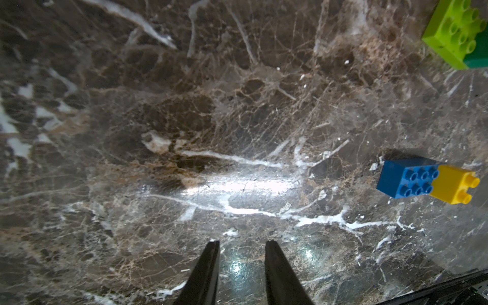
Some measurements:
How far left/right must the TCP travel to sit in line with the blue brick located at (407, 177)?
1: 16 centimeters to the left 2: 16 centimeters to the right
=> 2: 16 centimeters to the right
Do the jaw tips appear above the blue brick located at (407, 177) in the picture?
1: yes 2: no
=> 2: no
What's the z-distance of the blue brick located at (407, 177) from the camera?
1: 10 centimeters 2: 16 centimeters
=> 2: 16 centimeters
